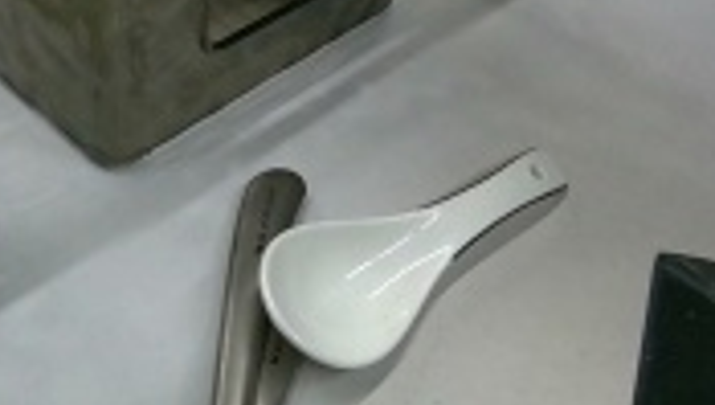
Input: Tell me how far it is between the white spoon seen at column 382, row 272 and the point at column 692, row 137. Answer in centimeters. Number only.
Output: 15.6
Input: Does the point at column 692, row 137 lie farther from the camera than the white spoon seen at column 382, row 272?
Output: Yes.
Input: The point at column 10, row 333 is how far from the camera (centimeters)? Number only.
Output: 22.6
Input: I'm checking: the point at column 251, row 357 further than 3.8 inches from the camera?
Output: Yes.
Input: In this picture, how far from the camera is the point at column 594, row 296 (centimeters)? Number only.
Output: 28.4
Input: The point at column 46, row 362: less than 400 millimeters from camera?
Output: Yes.
